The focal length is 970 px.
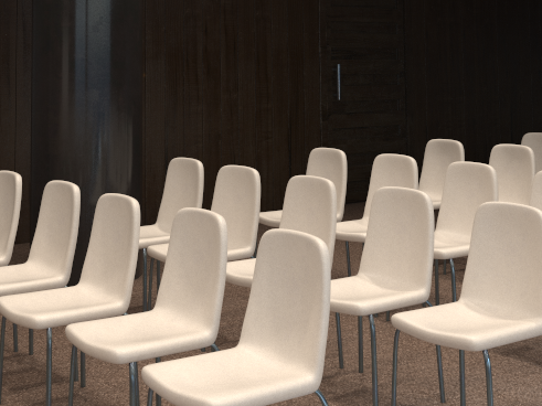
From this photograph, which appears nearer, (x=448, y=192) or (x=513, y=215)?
(x=513, y=215)

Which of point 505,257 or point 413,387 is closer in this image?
point 505,257

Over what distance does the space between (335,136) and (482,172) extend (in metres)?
4.60

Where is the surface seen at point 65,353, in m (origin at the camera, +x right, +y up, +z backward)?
(-1.06, -0.76, -5.23)

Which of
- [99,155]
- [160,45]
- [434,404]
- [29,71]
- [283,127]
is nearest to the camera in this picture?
[434,404]

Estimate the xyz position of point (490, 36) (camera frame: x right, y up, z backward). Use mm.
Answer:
(2666, 1992, -11822)

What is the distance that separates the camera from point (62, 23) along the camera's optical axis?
21.1 ft

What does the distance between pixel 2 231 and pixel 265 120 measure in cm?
467

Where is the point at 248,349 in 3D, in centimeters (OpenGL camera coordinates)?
(-8, -50, -364)

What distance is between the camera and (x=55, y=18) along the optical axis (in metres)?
6.46

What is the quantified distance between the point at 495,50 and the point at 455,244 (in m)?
6.62

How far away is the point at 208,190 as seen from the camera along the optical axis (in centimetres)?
937

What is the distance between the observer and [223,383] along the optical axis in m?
3.36

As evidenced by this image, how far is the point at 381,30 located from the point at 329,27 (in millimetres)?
796

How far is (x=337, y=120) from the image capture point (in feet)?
34.1

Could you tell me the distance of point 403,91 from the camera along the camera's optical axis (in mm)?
10972

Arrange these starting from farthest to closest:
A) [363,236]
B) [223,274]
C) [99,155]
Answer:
[99,155] > [363,236] > [223,274]

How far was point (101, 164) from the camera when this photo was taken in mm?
6607

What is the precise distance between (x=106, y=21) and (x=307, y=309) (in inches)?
142

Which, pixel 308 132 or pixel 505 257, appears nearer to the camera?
pixel 505 257

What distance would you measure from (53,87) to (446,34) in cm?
606

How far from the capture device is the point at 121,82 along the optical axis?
663 centimetres

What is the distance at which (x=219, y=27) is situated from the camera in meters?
9.24
